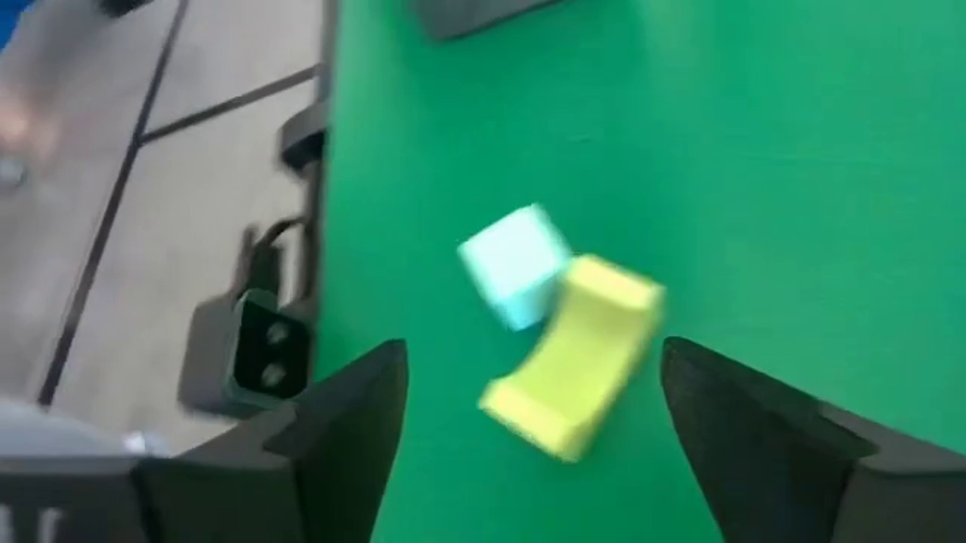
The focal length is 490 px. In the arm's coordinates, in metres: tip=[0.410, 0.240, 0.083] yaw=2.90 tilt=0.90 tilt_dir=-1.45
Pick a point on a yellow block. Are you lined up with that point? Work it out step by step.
Yellow block: pixel (551, 400)
Going straight down, the gripper lands at: (594, 408)
Error right in the image ~ -0.011 m
Error up in the image ~ 0.001 m
Image right, in the arm's axes = (cos(yaw), sin(yaw)) = (cos(2.90), sin(2.90)) = (-0.971, 0.239)
Image up, in the arm's axes = (-sin(yaw), cos(yaw)) = (-0.239, -0.971)
Move = error right * image right + error up * image up = -0.011 * (-0.971, 0.239) + 0.001 * (-0.239, -0.971) = (0.010, -0.004) m
Goal = tip + move = (0.410, 0.240) + (0.010, -0.004) = (0.420, 0.236) m
Distance to move = sqrt(0.010**2 + (-0.004)**2) = 0.011 m
Lined up (within 0.02 m)? 0.011 < 0.02, so yes
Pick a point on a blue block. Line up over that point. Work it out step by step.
Blue block: pixel (515, 255)
Going straight down, the gripper lands at: (594, 408)
Error right in the image ~ -0.019 m
Error up in the image ~ 0.051 m
Image right, in the arm's axes = (cos(yaw), sin(yaw)) = (cos(2.90), sin(2.90)) = (-0.971, 0.239)
Image up, in the arm's axes = (-sin(yaw), cos(yaw)) = (-0.239, -0.971)
Move = error right * image right + error up * image up = -0.019 * (-0.971, 0.239) + 0.051 * (-0.239, -0.971) = (0.006, -0.054) m
Goal = tip + move = (0.410, 0.240) + (0.006, -0.054) = (0.416, 0.186) m
Distance to move = sqrt(0.006**2 + (-0.054)**2) = 0.054 m
Already lined up (within 0.02 m)? 0.054 >= 0.02, so no
